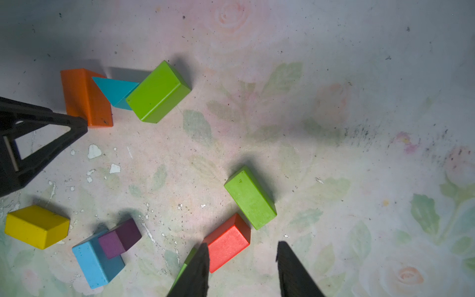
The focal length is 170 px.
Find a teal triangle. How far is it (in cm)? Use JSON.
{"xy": [116, 90], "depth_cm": 18.5}
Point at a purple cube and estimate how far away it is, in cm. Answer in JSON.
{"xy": [117, 240], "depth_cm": 20.5}
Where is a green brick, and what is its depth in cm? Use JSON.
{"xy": [243, 187], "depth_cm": 18.4}
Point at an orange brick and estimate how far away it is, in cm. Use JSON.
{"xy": [88, 104], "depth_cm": 18.9}
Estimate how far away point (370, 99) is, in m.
0.192
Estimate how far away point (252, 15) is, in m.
0.193
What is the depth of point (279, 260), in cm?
8.9
